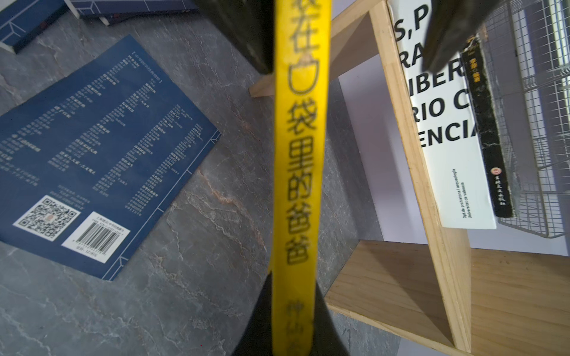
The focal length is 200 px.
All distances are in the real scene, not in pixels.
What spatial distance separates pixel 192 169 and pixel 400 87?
0.242m

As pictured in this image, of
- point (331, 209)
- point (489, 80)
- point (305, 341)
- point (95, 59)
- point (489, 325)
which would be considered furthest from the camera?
point (331, 209)

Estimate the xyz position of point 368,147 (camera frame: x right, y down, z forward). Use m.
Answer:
(0.236, -0.066, 0.584)

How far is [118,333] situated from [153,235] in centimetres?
8.2

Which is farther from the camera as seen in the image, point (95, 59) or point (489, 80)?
point (95, 59)

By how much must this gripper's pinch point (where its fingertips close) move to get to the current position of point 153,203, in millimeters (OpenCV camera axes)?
(-140, -19, 115)

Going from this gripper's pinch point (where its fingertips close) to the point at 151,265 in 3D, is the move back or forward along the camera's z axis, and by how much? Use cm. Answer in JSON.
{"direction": "forward", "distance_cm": 11.4}

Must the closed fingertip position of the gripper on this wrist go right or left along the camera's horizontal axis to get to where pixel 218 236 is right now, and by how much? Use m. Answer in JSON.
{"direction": "left", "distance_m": 0.090}

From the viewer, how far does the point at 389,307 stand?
0.318m

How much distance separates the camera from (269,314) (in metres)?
0.070

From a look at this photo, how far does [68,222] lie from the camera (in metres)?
0.165

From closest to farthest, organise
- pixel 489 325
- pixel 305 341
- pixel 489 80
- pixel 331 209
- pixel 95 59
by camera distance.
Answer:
pixel 305 341
pixel 489 80
pixel 95 59
pixel 489 325
pixel 331 209

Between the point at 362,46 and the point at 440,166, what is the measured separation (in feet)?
0.598

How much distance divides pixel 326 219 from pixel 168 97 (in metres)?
0.344

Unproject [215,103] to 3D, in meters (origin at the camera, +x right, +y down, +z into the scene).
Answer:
(-0.103, -0.092, 0.286)

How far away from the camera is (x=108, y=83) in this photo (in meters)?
0.194

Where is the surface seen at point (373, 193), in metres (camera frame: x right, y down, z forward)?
(0.261, 0.062, 0.613)

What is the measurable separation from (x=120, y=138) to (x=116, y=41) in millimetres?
104

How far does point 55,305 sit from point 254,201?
0.209 m

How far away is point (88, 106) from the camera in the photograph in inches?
7.18

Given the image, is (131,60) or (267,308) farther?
(131,60)

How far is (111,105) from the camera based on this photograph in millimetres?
194

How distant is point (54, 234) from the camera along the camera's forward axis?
0.521 ft

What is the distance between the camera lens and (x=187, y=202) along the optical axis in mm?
241

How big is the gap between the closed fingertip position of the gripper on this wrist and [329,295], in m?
0.348

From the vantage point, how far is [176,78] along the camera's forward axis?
0.253 metres

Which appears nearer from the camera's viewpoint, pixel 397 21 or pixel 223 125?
pixel 397 21
